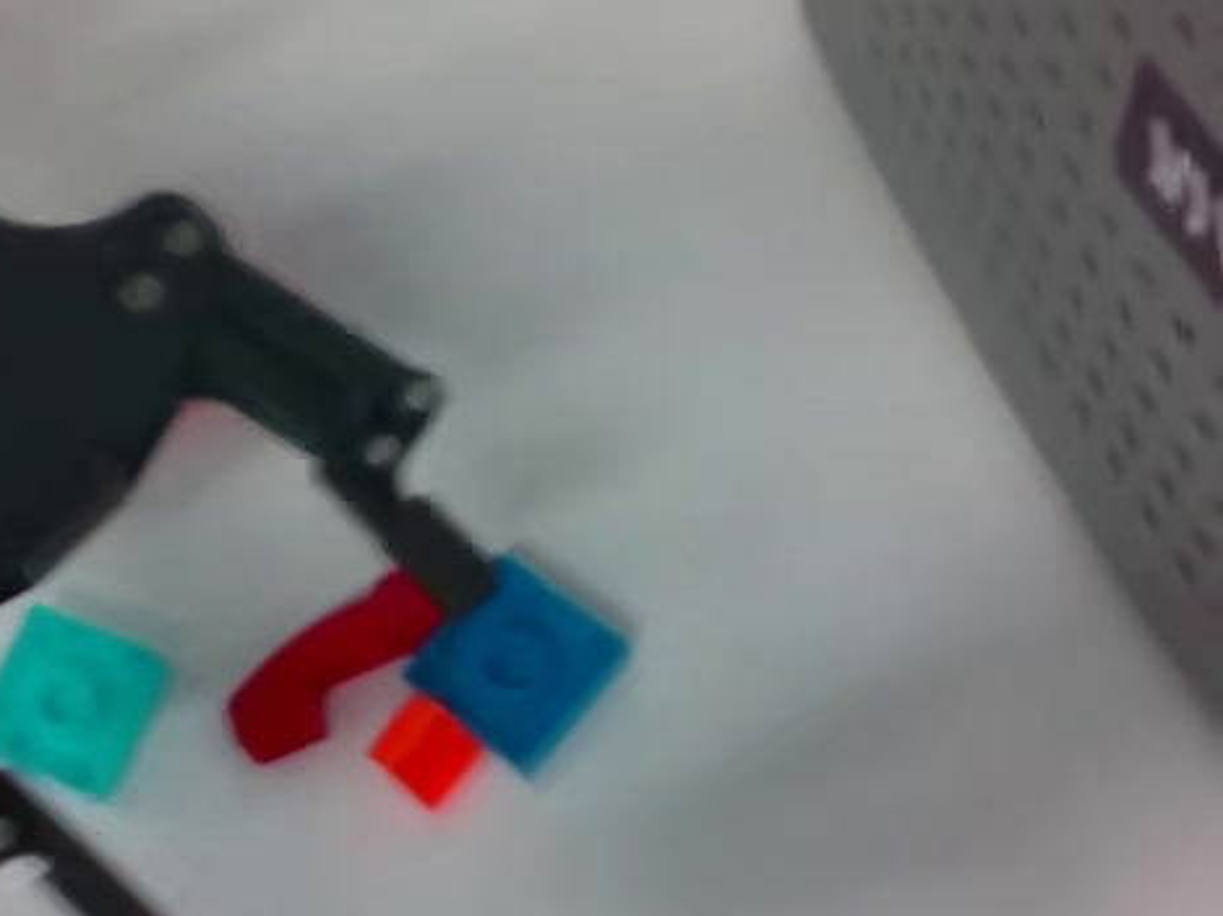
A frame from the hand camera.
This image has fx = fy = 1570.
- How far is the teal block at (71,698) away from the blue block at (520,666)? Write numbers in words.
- Nine centimetres
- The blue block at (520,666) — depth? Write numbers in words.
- Thirty centimetres
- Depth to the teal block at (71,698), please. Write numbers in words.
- Thirty-two centimetres
